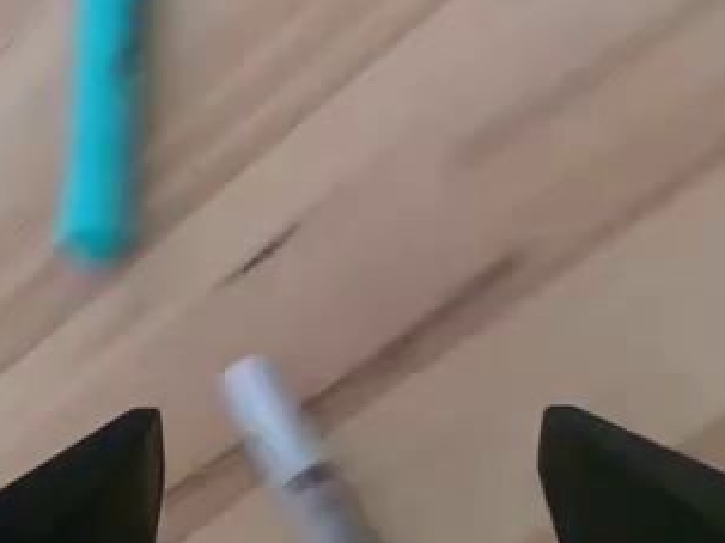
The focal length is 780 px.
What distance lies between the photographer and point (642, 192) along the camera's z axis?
176mm

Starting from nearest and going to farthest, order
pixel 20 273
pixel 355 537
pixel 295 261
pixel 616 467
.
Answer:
1. pixel 616 467
2. pixel 355 537
3. pixel 295 261
4. pixel 20 273

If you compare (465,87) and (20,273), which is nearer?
(465,87)

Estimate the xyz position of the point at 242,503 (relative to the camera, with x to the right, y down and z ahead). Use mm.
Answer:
(-30, 57, 186)

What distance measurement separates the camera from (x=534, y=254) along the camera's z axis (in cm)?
18.0

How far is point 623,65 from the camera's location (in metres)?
0.182

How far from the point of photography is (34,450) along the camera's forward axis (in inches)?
8.05

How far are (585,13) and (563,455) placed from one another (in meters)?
0.122

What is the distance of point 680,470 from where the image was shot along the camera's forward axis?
0.280 feet

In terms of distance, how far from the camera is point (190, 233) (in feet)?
0.671

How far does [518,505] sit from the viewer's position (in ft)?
0.558

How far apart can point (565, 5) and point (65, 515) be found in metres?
0.164

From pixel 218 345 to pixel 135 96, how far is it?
2.94 inches

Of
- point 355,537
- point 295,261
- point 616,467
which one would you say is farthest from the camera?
point 295,261

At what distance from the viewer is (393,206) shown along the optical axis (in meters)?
0.191

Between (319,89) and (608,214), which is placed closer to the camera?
(608,214)

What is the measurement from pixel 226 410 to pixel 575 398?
0.083 meters

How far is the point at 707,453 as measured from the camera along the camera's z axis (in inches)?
6.40

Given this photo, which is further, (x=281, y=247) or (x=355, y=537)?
(x=281, y=247)

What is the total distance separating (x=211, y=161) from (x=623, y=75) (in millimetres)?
102

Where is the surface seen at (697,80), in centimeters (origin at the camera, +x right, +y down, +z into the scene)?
(7.2, -4.1, 17.7)

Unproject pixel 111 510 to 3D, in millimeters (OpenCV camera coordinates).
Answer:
(-27, 26, 80)

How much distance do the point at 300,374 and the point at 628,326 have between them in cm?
7.5
